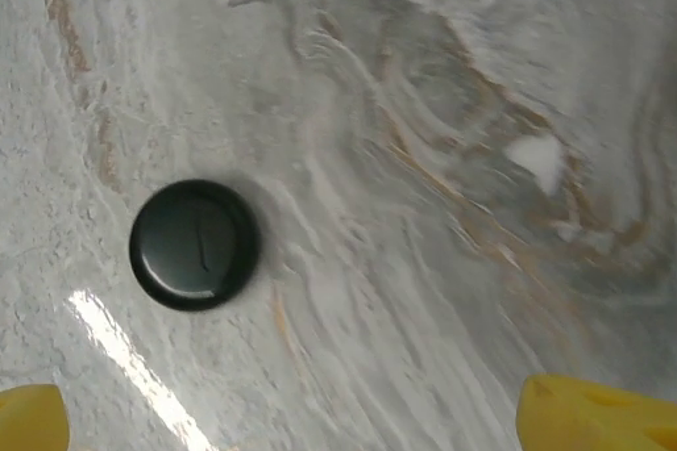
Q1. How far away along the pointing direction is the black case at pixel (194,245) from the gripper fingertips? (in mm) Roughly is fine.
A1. 92

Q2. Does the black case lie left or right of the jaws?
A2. left

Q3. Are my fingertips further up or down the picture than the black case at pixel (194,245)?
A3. down

